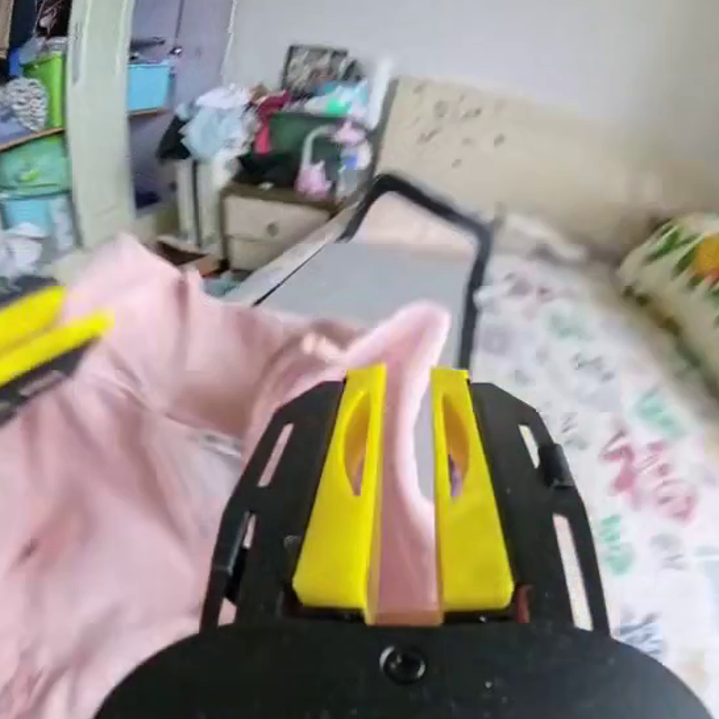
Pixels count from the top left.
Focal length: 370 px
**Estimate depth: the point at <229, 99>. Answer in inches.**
~59.8in

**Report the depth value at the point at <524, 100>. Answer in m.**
~1.443m

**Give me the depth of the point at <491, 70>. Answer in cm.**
~144.0cm

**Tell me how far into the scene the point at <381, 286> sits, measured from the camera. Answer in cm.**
~98.8cm

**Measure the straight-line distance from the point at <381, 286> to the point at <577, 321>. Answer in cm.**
~59.3cm

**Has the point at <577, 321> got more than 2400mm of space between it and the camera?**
no

